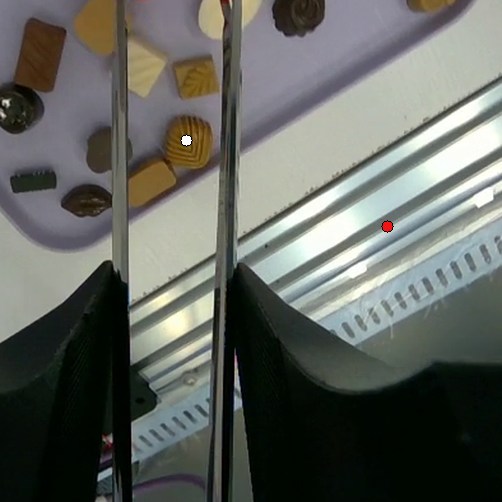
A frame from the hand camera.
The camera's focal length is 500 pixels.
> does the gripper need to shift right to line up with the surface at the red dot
Yes
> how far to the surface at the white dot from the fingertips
14.8 centimeters, roughly.
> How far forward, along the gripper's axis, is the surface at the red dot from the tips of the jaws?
About 12.9 centimeters along the axis.
